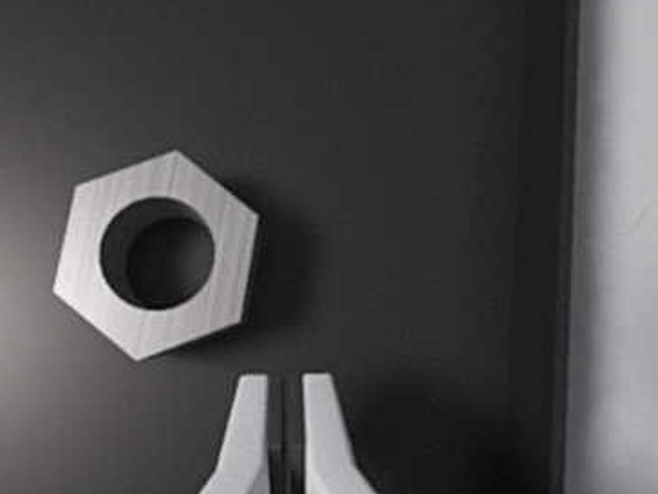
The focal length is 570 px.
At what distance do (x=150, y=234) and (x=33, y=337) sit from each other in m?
0.037

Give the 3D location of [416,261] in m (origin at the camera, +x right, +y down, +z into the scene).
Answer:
(0.021, 0.004, 0.142)

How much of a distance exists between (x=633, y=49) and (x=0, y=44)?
16.4 cm

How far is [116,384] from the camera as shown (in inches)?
5.16

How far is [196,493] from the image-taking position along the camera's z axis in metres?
0.129

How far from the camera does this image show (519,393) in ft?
0.431

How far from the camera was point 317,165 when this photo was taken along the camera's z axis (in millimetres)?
143

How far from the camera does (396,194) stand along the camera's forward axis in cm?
14.4

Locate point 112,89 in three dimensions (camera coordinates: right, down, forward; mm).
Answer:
(-54, -40, 142)

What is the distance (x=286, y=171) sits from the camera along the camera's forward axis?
14.3cm

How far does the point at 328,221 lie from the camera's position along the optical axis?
0.464ft

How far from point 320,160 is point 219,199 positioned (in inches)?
1.34

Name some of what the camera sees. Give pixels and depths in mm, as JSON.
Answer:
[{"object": "tray", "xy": [304, 113], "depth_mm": 145}, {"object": "nut", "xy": [111, 239], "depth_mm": 122}]

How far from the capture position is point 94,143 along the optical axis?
0.140m
